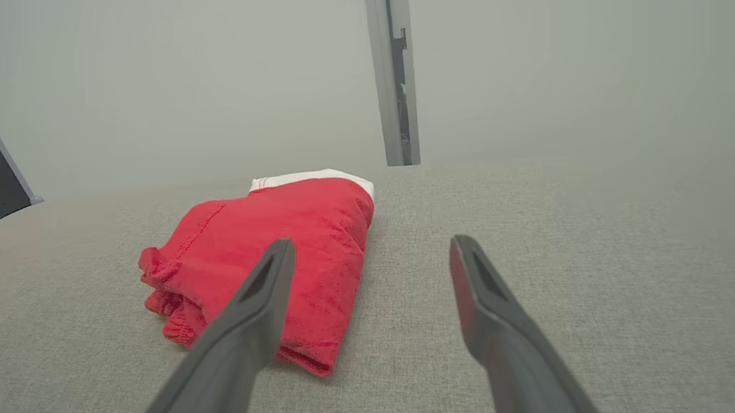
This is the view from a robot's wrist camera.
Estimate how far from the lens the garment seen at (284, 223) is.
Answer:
about 265 mm
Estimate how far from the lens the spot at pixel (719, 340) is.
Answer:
about 204 mm
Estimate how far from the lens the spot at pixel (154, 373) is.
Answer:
about 240 mm
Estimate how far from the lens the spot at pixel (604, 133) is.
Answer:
about 702 mm
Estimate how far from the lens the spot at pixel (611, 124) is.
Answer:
about 692 mm
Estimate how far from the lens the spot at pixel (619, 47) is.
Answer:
about 630 mm
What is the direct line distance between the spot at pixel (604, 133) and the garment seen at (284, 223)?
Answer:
about 670 mm
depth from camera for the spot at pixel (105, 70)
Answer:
about 808 mm
